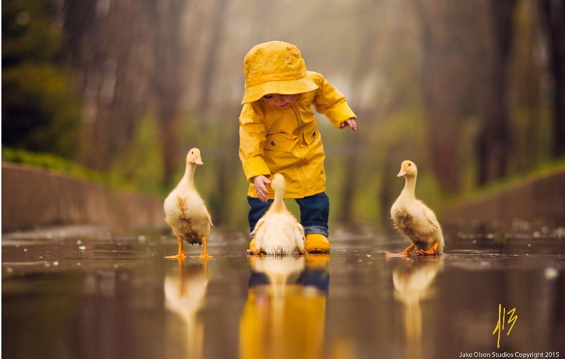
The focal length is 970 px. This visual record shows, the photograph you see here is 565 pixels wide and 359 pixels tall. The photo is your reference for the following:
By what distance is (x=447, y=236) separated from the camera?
12.5 meters

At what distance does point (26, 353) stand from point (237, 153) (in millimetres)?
36183

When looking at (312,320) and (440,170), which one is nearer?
(312,320)

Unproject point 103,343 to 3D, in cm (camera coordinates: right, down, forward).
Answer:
(-74, 68, 401)

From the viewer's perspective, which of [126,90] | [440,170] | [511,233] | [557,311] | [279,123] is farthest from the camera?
[440,170]

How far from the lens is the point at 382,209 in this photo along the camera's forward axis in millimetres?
47688

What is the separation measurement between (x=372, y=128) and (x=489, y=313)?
40.6m

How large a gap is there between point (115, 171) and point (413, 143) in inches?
716

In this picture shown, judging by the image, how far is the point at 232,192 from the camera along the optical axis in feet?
138

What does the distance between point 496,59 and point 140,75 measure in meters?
12.8

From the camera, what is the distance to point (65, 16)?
79.5 ft

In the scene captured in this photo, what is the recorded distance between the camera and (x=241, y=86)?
1517 inches

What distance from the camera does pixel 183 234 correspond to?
8031 millimetres

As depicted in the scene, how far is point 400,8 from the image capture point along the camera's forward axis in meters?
42.9

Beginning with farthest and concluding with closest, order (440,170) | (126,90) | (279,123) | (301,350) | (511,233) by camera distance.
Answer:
(440,170) → (126,90) → (511,233) → (279,123) → (301,350)

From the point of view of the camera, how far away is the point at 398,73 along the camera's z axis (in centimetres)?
4581

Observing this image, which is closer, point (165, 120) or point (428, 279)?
point (428, 279)

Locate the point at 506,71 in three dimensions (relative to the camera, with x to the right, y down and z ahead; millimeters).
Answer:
(6368, -3083, 27438)

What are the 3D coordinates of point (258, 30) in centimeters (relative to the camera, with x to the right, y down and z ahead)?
(-101, -625, 4044)

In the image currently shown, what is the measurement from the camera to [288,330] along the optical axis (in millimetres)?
4219

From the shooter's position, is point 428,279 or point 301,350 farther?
point 428,279

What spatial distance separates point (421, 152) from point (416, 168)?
4197cm

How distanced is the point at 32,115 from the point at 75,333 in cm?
1550
